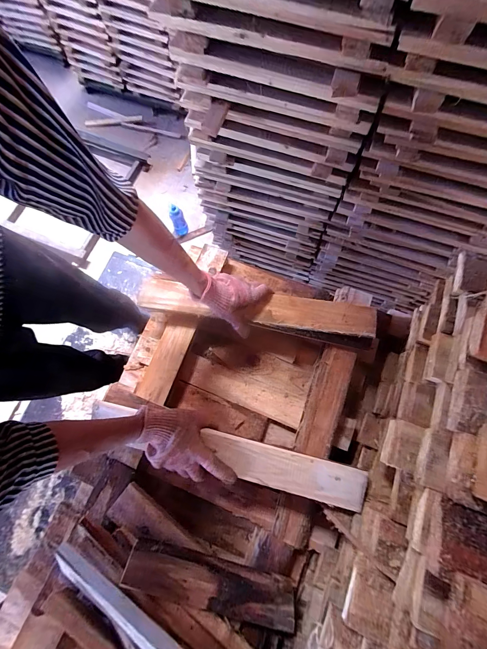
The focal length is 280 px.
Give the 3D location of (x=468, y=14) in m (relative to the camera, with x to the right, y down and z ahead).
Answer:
(0.337, -0.465, 0.423)

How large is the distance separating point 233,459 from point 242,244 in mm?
1074

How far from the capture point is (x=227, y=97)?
2.285 ft

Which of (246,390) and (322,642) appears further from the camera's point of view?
(246,390)

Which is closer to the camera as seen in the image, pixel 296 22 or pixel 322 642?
pixel 322 642

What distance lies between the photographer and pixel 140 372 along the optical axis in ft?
2.10

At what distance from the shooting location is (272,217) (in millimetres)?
1089

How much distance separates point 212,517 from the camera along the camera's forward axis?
0.55m

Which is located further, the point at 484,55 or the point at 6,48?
the point at 484,55

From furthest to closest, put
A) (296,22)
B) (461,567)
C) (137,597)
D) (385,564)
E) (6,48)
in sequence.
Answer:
1. (296,22)
2. (137,597)
3. (385,564)
4. (461,567)
5. (6,48)

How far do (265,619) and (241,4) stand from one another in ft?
3.46

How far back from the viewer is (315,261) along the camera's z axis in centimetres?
125.6

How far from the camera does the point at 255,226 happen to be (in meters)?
1.18

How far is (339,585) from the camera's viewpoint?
1.347ft

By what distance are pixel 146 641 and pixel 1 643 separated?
37.7 cm

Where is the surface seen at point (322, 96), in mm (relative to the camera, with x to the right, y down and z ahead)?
(173, -499, 618)

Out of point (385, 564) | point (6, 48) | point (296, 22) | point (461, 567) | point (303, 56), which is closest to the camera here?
point (6, 48)

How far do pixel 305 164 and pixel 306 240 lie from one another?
1.195 feet

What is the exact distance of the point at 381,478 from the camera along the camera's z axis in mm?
449

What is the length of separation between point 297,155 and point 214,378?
2.174ft

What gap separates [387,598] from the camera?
0.34 metres

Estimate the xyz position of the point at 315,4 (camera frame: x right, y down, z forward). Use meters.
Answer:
(0.124, -0.547, 0.482)

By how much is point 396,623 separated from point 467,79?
820mm
